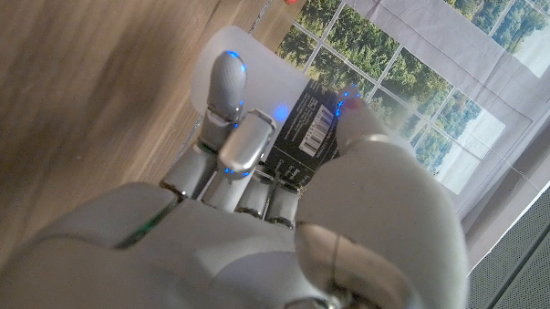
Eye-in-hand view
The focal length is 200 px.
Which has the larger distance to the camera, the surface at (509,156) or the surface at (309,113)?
The surface at (509,156)
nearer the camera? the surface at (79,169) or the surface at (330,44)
The surface at (79,169)
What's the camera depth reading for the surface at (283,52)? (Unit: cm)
58.1 centimeters
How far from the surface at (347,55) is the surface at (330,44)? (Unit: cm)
5.4 centimeters
